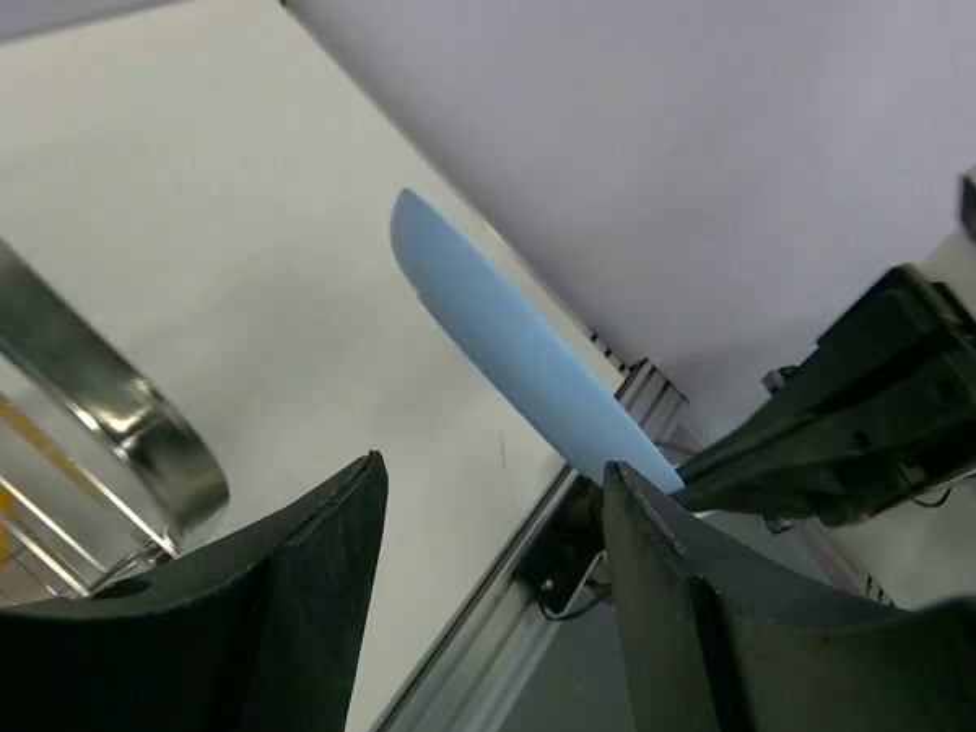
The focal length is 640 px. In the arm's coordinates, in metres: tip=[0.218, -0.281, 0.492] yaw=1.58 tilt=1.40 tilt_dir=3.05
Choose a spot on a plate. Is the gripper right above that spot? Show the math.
Plate: pixel (505, 366)
Going straight down, the gripper lands at: (203, 652)
Offset right in the image ≈ 0.036 m
Offset up in the image ≈ 0.068 m
Image right, in the arm's axes = (cos(yaw), sin(yaw)) = (cos(1.58), sin(1.58)) = (-0.009, 1.000)
Image up, in the arm's axes = (-sin(yaw), cos(yaw)) = (-1.000, -0.009)
Move = offset right × image right + offset up × image up = 0.036 × (-0.009, 1.000) + 0.068 × (-1.000, -0.009) = (-0.068, 0.035) m
New position = tip + move = (0.218, -0.281) + (-0.068, 0.035) = (0.150, -0.246) m
Distance to move = √((-0.068)² + 0.035²) = 0.076 m
Lined up (within 0.02 m)? 0.076 ≥ 0.02, so no
